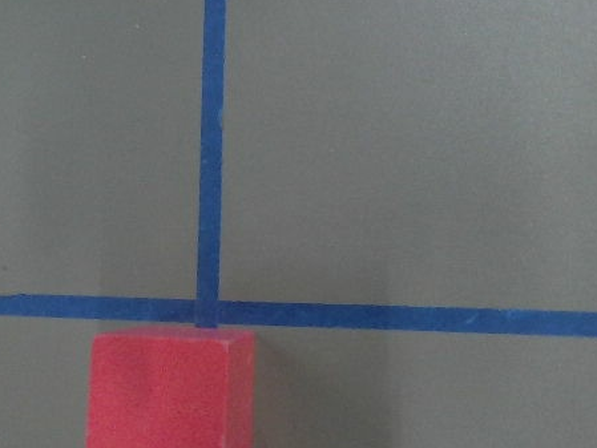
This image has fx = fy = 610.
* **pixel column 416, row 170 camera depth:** 259 mm.
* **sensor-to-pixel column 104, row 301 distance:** 270 mm.
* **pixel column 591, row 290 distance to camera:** 247 mm.
